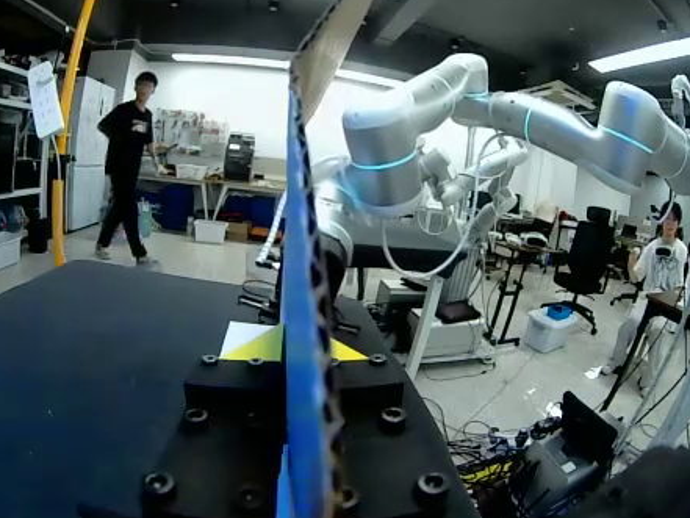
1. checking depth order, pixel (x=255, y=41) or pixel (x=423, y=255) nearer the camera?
pixel (x=423, y=255)
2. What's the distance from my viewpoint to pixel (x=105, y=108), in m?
3.18 m
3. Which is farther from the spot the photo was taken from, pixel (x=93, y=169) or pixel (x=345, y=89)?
pixel (x=345, y=89)
